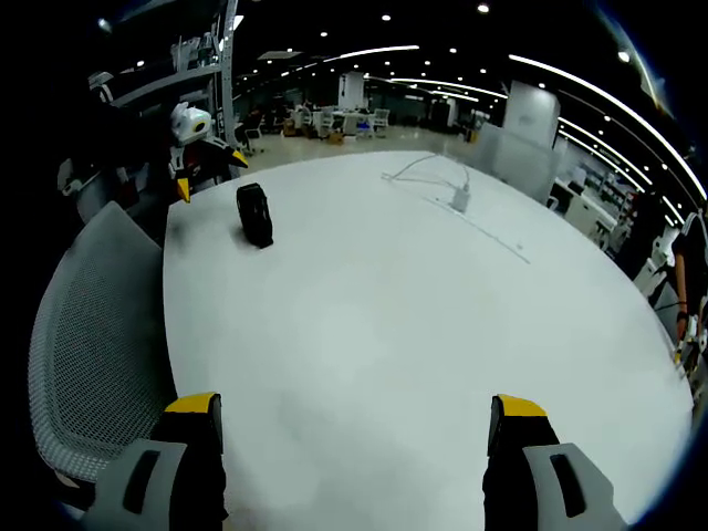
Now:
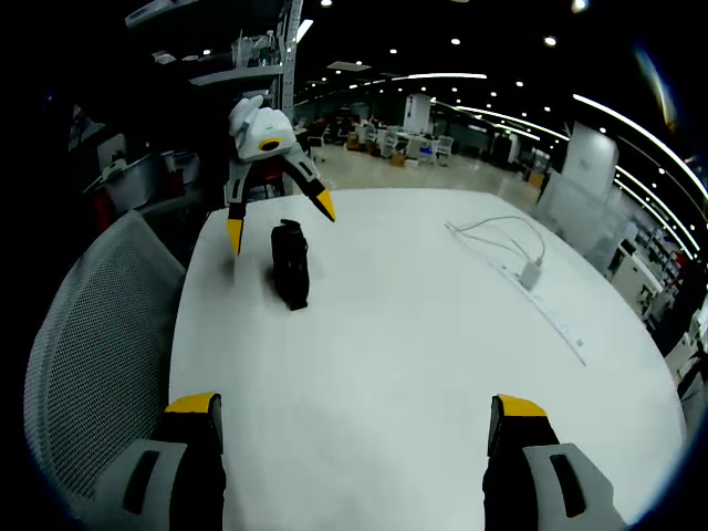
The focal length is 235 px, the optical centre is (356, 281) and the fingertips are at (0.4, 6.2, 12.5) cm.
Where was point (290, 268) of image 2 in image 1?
[256, 214]
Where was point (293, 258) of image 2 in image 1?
[258, 205]
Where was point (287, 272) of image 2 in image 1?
[253, 220]
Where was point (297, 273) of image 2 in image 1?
[261, 220]
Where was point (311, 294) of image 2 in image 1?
[274, 235]
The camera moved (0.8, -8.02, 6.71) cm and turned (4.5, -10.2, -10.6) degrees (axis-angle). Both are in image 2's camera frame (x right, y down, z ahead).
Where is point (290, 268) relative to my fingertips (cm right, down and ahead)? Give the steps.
Same point in image 1: (256, 214)
Lens distortion: too large to triangulate
Estimated depth ≈ 29.5 cm
Right of the camera ≈ -8.5 cm
Down from the camera ≈ -1.7 cm
From the fingertips = (right, down, depth) - fingertips = (-8.5, -1.7, 29.5) - (0.4, 6.2, 12.5) = (-8.9, -7.9, 17.0) cm
Between the fingers? no
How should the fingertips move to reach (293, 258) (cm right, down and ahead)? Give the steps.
Same point in image 1: (258, 205)
Lens distortion: too large to triangulate
Estimated depth ≈ 29.4 cm
Right of the camera ≈ -8.1 cm
Down from the camera ≈ -3.0 cm
From the fingertips = (right, down, depth) - fingertips = (-8.1, -3.0, 29.4) - (0.4, 6.2, 12.5) = (-8.5, -9.2, 16.9) cm
Between the fingers? no
